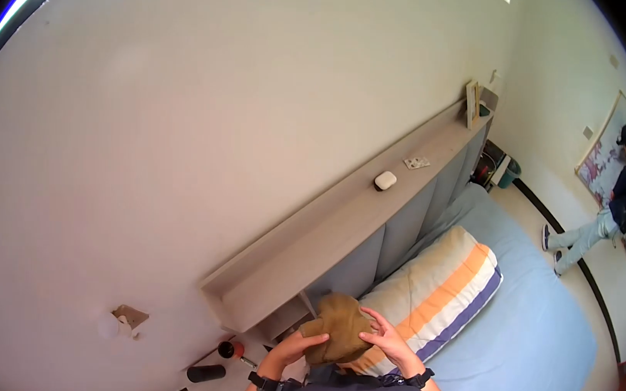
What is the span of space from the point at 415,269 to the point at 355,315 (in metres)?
0.513

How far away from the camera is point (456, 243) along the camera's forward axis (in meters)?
0.850

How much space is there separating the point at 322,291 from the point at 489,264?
0.745m

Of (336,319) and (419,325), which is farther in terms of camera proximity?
(419,325)

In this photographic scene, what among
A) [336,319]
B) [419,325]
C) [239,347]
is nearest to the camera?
[336,319]

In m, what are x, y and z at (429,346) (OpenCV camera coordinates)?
(0.450, 0.549, 0.675)

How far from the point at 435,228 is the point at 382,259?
16.90 inches

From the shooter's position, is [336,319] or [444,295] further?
[444,295]

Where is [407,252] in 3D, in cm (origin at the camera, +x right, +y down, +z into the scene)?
(42.1, 24.3, 96.5)

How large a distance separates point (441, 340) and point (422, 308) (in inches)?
6.87

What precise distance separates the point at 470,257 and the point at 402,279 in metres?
0.314

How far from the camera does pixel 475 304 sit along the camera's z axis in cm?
72.0

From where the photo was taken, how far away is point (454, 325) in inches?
27.54

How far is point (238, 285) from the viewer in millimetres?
524

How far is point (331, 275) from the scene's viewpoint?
58.1 centimetres

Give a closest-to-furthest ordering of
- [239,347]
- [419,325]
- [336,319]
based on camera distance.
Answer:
[336,319]
[419,325]
[239,347]

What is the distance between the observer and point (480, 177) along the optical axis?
127.6cm

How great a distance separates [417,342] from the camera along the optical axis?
677 mm

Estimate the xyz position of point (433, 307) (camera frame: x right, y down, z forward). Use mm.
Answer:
(452, 396, 719)

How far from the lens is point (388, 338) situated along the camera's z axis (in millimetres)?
396

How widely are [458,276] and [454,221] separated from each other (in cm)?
39.5

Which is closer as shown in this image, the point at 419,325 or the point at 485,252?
the point at 419,325

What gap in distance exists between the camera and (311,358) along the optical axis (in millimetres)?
420
